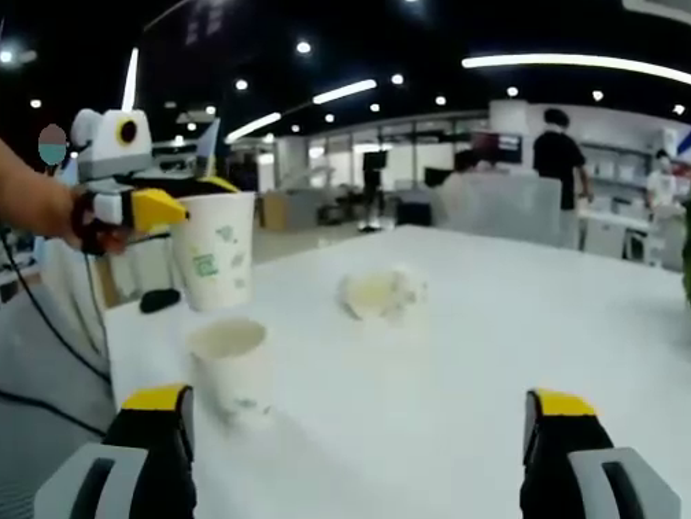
Depth to the held cup @ x=215, y=249, please.
(A) 30 centimetres
(B) 50 centimetres
(C) 18 centimetres
(D) 82 centimetres
C
Next, the distance between the standing cup @ x=232, y=367 and the held cup @ x=215, y=249.
(A) 4 centimetres
(B) 9 centimetres
(C) 2 centimetres
(D) 1 centimetre
B
Camera-wise, point x=366, y=106 or the standing cup @ x=232, y=367, which is closer?
(A) the standing cup @ x=232, y=367
(B) point x=366, y=106
A
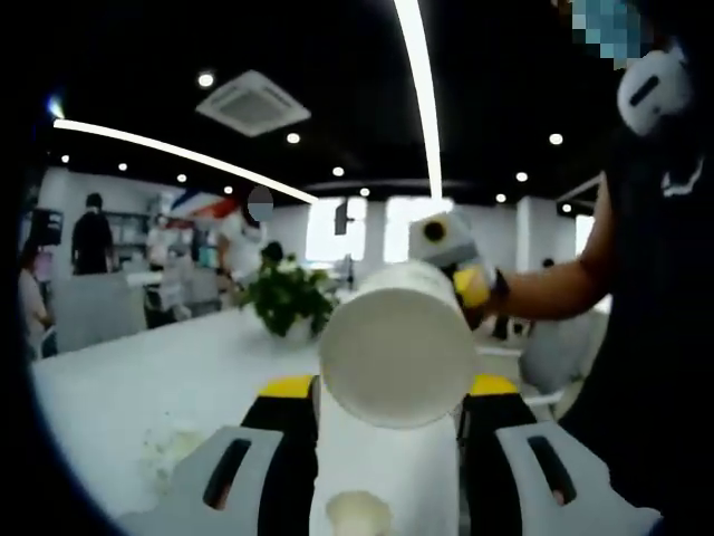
Depth to point x=181, y=271, please.
(A) 202 centimetres
(B) 374 centimetres
A
Next, the distance between point x=211, y=288 and the potted plant @ x=288, y=296.
(A) 139 centimetres
(B) 430 centimetres
(C) 244 centimetres
C
Camera-wise, the potted plant @ x=288, y=296 or the paper cup @ x=393, y=346, which is closer?
(A) the paper cup
(B) the potted plant
A
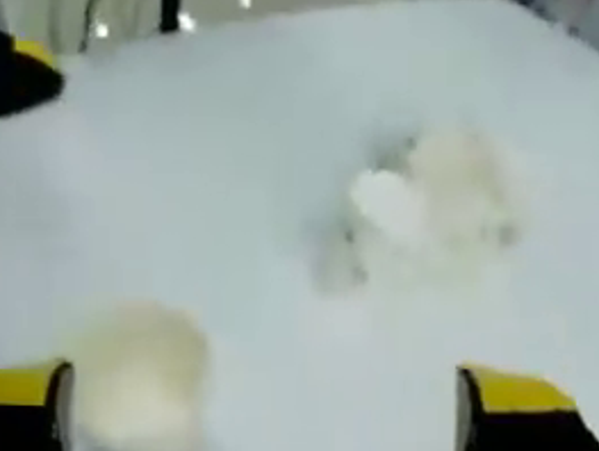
Depth to point x=115, y=201, please.
(A) 38 centimetres
(B) 164 centimetres
(C) 79 centimetres
(D) 18 centimetres
A
Next, the distance between the upright cup @ x=140, y=379 and point x=126, y=174.
(A) 25 centimetres
(B) 57 centimetres
(C) 38 centimetres
A
Camera-wise, point x=506, y=349 or the upright cup @ x=140, y=379, which is closer?
(A) the upright cup @ x=140, y=379
(B) point x=506, y=349
A
